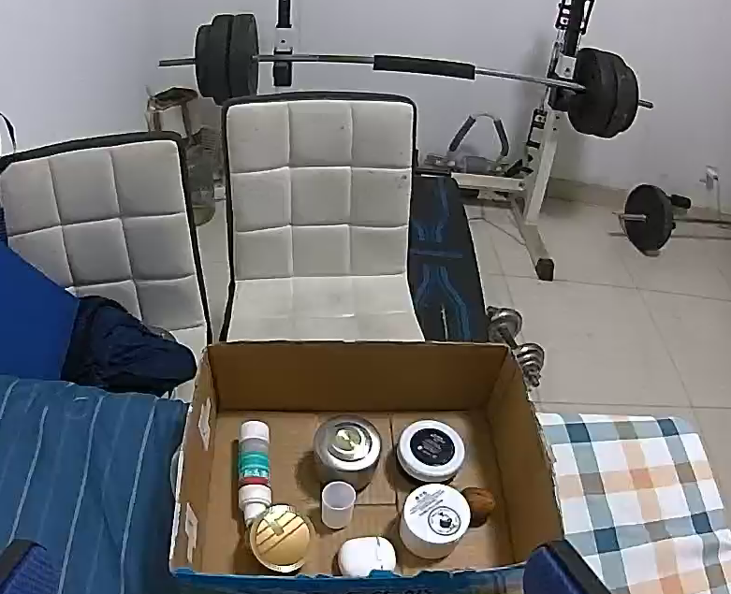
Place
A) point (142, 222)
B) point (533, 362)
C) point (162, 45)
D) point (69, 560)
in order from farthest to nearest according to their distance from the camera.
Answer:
point (162, 45)
point (533, 362)
point (142, 222)
point (69, 560)

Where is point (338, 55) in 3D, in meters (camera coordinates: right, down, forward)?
(-0.070, -0.789, 1.756)

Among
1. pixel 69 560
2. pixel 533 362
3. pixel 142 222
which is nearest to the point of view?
pixel 69 560

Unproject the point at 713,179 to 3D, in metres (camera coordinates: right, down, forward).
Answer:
(1.626, -0.585, 2.281)

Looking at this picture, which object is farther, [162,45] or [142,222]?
[162,45]

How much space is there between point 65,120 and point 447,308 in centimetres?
110.9

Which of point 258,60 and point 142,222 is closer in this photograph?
point 142,222

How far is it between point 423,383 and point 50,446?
1.353 feet

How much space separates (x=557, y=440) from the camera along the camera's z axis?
624 mm

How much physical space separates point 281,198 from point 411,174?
0.265 meters

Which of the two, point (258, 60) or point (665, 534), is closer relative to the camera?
point (665, 534)

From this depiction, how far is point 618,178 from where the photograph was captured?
7.603 ft

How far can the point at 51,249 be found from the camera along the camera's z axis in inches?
37.11

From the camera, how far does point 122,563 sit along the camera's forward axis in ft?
1.522

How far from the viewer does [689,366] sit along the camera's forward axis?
5.675ft

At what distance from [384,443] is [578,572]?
20.43 inches

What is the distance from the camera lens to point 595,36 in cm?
192.0

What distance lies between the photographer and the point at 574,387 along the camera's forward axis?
5.270 feet

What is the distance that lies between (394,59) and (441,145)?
523 millimetres

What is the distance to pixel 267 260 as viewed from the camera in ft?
3.957

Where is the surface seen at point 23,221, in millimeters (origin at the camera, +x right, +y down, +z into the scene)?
(-604, -153, 895)

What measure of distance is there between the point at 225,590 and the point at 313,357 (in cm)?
24.8

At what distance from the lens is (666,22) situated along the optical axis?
1.867 m
